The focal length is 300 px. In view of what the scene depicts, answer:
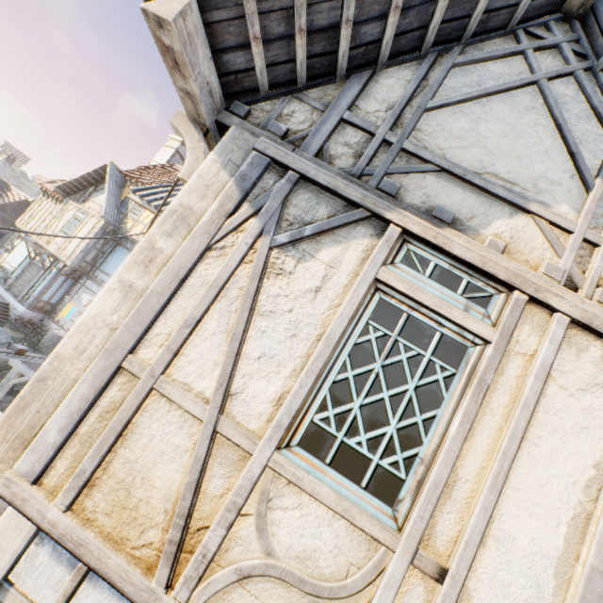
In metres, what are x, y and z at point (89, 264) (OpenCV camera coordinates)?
(-11.72, -2.05, 16.62)

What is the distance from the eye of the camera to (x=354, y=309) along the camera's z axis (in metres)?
2.11

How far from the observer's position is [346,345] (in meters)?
2.09

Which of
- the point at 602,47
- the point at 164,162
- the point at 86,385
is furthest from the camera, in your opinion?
the point at 164,162

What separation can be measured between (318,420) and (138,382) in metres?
1.22

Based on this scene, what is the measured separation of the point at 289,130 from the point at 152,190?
603 cm

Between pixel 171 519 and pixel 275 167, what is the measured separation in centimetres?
256

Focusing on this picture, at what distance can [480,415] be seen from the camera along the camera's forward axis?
1987 millimetres

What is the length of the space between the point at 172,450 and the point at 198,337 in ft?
2.41

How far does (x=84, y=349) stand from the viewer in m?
2.09

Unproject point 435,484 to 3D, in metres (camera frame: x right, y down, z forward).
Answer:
(0.83, 1.13, 1.86)

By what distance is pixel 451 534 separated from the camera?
183cm

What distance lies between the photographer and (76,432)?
1.96 m

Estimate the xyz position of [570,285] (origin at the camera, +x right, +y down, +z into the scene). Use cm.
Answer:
(206, -13, 231)

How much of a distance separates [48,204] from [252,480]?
25.7 metres

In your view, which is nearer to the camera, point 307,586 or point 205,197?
point 307,586

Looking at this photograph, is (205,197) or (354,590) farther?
(205,197)

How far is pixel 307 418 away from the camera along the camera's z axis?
1.98 m

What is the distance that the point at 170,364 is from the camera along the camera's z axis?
205 centimetres

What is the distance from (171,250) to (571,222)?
313 cm

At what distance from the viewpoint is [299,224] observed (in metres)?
2.31

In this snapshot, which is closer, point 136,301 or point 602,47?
point 136,301

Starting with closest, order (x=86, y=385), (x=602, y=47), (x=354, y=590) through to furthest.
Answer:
(x=354, y=590), (x=86, y=385), (x=602, y=47)
